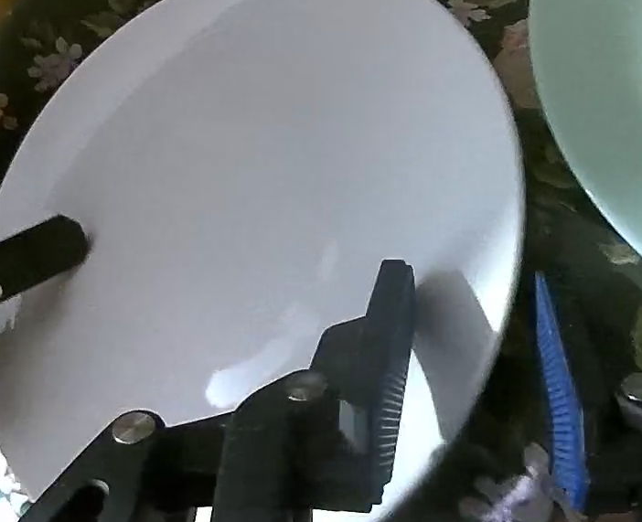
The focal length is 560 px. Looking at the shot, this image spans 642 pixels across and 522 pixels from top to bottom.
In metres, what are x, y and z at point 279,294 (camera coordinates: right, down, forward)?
(-0.011, 0.009, 0.152)

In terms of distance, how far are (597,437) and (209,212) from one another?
0.13 m

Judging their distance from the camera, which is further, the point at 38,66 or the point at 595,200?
the point at 38,66

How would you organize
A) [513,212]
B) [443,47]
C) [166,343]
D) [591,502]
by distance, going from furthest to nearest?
[166,343] > [443,47] > [513,212] > [591,502]

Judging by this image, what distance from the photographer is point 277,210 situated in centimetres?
16.1

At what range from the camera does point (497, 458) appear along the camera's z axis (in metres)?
0.12

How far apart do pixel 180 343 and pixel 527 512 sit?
10.3cm

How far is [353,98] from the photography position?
15.3cm

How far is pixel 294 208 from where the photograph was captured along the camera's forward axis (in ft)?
0.52

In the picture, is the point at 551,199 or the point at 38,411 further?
the point at 38,411

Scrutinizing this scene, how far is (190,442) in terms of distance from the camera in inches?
3.19

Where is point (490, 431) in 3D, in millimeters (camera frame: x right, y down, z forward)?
(35, 39, 118)

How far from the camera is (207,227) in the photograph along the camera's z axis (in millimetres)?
172

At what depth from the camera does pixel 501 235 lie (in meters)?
0.11

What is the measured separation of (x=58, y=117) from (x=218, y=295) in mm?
111

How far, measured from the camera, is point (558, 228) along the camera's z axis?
0.13m

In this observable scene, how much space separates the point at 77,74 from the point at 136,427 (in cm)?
17.7

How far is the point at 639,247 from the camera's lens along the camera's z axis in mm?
107

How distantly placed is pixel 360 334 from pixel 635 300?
0.06 m

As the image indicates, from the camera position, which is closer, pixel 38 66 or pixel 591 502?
pixel 591 502

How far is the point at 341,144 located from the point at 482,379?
0.08 metres

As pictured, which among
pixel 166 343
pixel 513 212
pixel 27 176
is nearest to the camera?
pixel 513 212

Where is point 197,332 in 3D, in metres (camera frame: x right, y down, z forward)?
(-0.036, 0.021, 0.161)
